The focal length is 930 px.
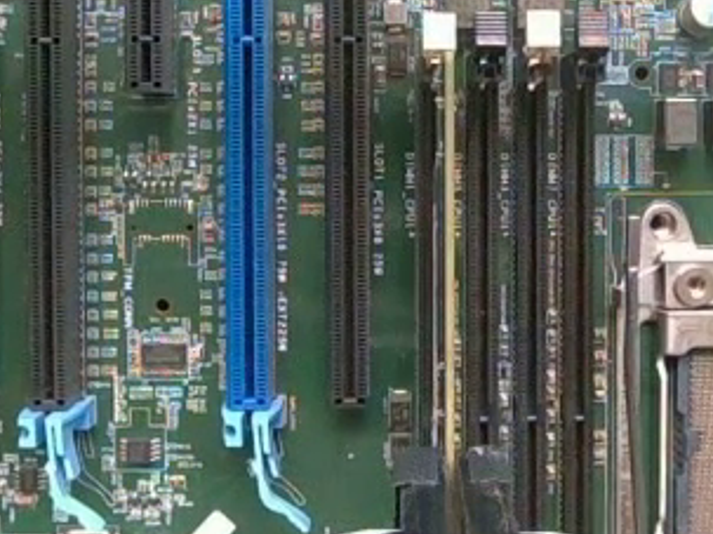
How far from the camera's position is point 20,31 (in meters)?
0.195

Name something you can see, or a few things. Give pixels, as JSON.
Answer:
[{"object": "ram", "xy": [450, 276]}]

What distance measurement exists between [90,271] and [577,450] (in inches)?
4.36

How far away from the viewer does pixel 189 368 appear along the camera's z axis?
0.665ft

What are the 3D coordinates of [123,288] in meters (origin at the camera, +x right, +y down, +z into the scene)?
(-0.049, 0.004, 0.201)

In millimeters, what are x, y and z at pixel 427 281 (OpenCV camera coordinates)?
(15, 3, 198)

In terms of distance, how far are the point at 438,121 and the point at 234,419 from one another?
74 millimetres

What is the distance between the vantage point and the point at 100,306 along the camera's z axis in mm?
202

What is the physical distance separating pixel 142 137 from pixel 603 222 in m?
0.100

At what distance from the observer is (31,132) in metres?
0.194

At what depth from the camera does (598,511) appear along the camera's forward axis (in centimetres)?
20.3

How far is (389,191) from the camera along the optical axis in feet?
0.647

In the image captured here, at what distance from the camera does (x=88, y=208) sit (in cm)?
19.9

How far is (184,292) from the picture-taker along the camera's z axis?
0.659 feet

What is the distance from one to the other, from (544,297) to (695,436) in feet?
0.144
